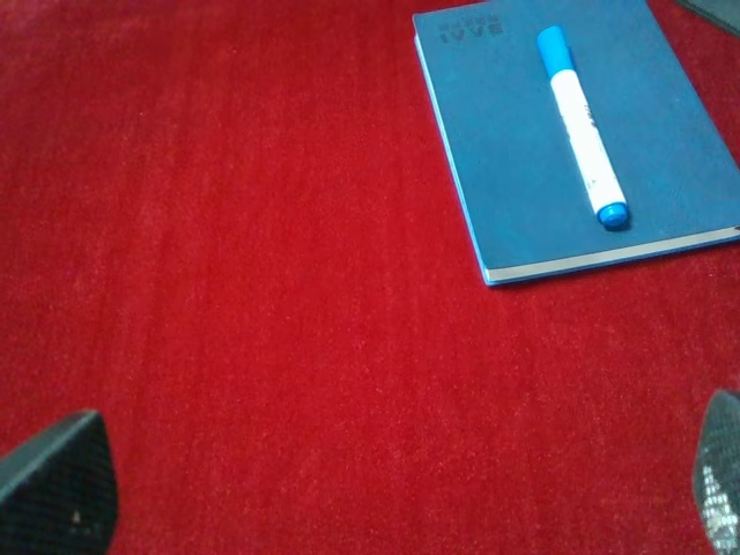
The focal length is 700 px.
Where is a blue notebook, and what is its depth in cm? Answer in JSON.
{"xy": [510, 186], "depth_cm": 40.1}
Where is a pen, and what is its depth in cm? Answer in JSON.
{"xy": [581, 127], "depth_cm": 39.9}
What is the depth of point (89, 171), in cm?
44.4
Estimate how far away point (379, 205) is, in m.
0.42
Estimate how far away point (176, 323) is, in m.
0.39
